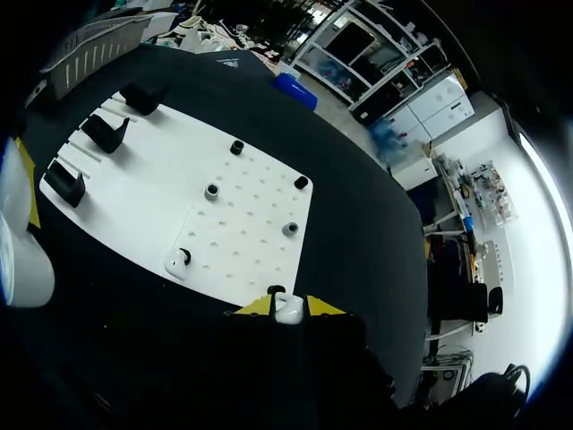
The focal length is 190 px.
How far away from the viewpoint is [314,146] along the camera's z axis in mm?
274

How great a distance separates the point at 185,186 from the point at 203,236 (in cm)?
4.7

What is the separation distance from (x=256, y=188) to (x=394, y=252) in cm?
26.4

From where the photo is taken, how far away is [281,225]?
183mm

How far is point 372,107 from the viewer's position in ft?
7.665

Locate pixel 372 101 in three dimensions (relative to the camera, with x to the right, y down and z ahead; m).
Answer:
(1.268, -1.896, 2.247)

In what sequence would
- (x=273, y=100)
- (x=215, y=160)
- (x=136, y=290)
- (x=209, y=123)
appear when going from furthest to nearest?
(x=273, y=100), (x=209, y=123), (x=215, y=160), (x=136, y=290)

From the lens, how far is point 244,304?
0.141 m

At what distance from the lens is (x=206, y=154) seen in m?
0.163

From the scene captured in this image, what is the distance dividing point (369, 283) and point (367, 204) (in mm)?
131

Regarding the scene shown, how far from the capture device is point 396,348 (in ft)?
0.758

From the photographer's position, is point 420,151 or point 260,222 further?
point 420,151

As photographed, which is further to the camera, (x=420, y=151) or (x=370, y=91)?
(x=370, y=91)

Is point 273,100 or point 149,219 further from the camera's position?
point 273,100

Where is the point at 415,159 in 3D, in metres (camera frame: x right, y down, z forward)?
(1.624, -0.855, 1.945)

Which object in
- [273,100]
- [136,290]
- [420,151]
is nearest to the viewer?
[136,290]

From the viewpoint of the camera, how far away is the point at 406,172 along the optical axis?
2.130 meters

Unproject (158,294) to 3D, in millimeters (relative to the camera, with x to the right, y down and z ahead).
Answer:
(-102, 54, 113)

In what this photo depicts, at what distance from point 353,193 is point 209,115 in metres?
0.237

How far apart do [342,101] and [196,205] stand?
3.252m

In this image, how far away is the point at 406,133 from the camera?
93.60 inches

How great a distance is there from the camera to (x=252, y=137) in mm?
213

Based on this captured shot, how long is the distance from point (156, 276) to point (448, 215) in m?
2.787
